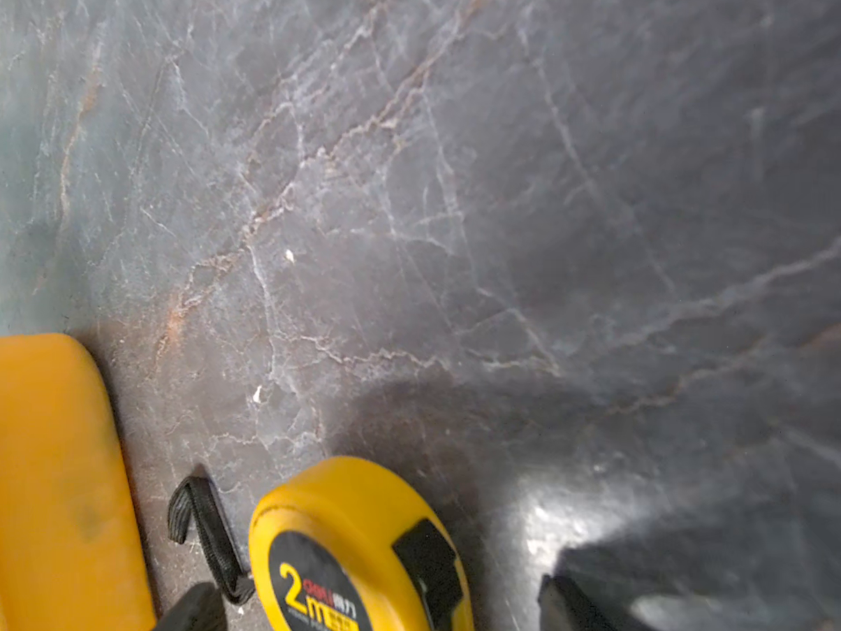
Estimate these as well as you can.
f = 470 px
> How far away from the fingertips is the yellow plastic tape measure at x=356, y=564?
0.4 inches
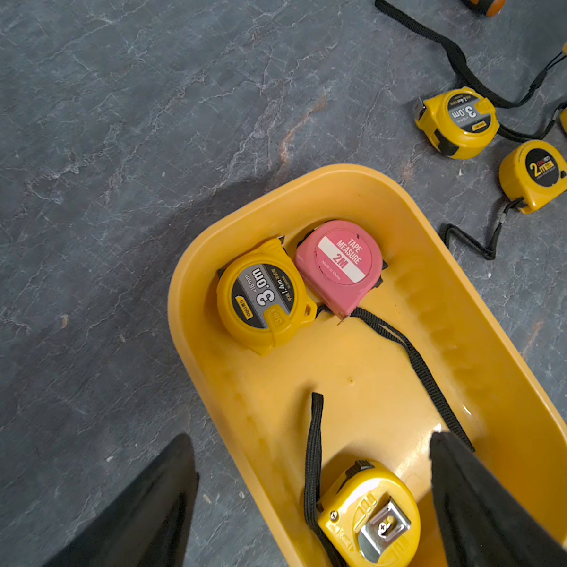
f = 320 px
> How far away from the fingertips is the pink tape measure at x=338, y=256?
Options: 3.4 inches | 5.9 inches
5.9 inches
